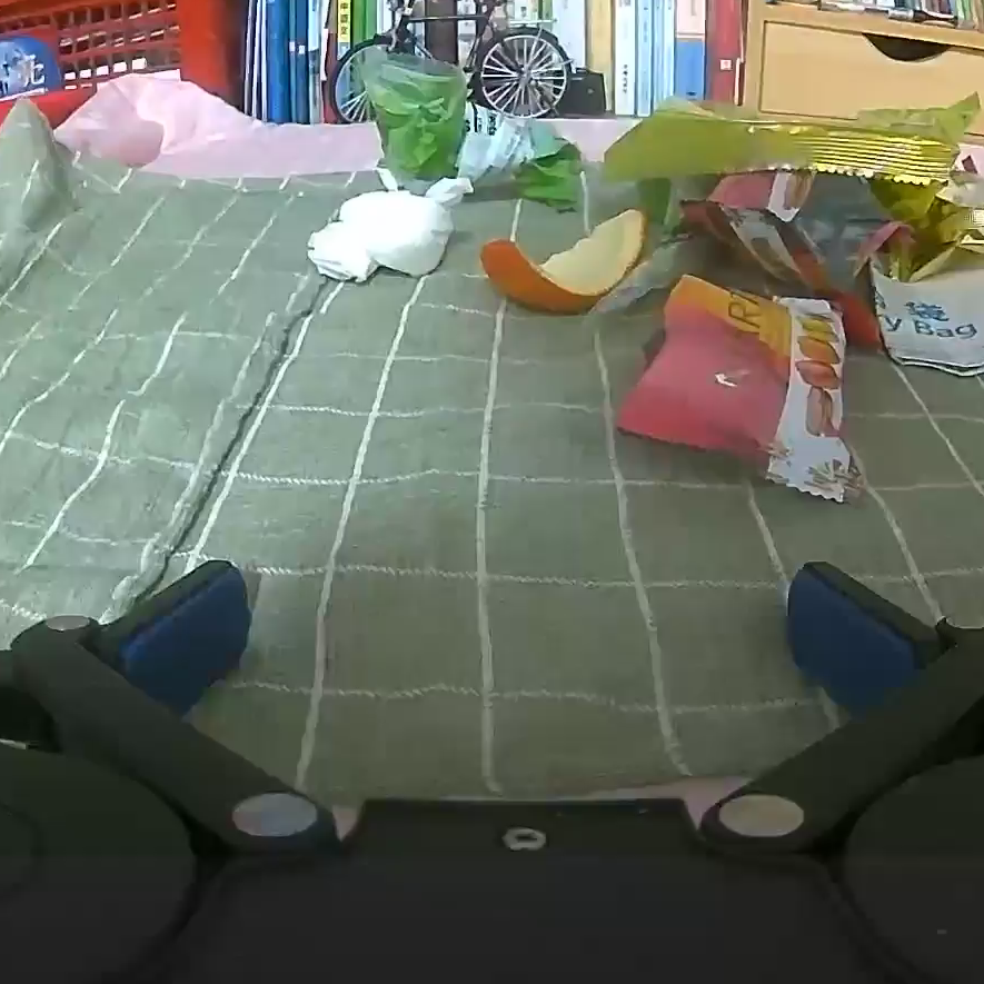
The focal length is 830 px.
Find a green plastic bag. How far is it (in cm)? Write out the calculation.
Pixel: (424, 119)
Edge pixels: (375, 124), (467, 101)
Apparent span = √((467 − 375)² + (124 − 101)²) = 95 px
True span ≈ 3.8 cm
Depth = focal length × true span ÷ apparent span = 830 × 3.8 ÷ 95 = 33.2 cm
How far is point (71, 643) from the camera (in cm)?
8.2
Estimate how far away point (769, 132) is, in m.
0.260
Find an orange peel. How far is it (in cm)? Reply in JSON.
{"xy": [568, 269], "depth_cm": 26.7}
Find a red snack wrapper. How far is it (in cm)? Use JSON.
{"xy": [735, 386], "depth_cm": 18.9}
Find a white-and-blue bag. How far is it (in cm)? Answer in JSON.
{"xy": [963, 325], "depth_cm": 25.2}
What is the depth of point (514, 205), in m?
0.364
